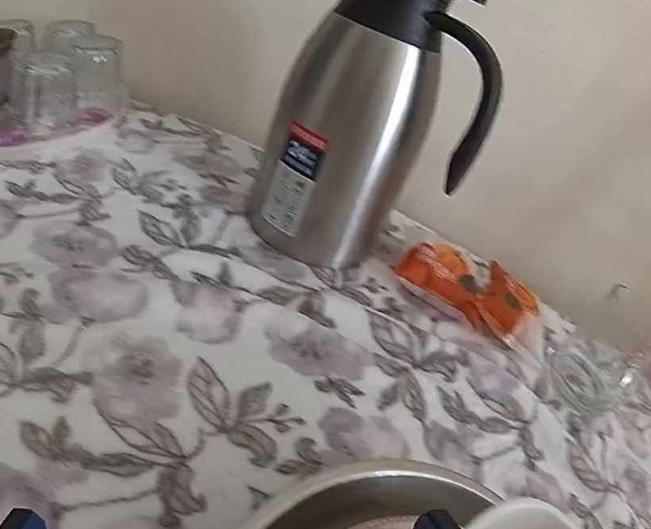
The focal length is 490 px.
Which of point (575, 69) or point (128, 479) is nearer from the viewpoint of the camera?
point (128, 479)

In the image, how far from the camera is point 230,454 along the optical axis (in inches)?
10.71

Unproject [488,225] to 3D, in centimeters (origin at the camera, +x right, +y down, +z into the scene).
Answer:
(20.1, -5.5, 58.4)

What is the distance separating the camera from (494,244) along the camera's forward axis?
1.946 feet

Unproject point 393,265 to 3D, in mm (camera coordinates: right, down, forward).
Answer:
(61, 0, 441)

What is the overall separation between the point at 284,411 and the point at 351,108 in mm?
229

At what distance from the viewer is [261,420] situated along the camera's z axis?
29.9 cm

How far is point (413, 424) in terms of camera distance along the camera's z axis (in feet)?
1.12

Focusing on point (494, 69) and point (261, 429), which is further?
point (494, 69)

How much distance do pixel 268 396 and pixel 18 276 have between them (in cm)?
20.1

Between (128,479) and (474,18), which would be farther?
(474,18)

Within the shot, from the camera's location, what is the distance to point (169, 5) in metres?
0.53

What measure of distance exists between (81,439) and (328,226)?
0.26 meters

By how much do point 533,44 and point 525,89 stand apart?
2.15 inches

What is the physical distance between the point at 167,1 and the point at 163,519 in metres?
0.57

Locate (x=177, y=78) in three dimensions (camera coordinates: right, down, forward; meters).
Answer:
(-0.174, -0.248, 0.584)

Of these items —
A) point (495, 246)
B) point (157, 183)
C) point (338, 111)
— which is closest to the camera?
point (338, 111)

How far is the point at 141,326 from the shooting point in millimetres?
315

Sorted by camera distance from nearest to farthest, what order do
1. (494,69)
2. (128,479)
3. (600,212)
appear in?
(128,479) → (494,69) → (600,212)

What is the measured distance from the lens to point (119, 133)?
1.697 ft

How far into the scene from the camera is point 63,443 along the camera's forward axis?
0.23 m

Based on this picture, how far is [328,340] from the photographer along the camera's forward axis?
36.0 centimetres

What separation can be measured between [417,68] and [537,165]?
24.6cm
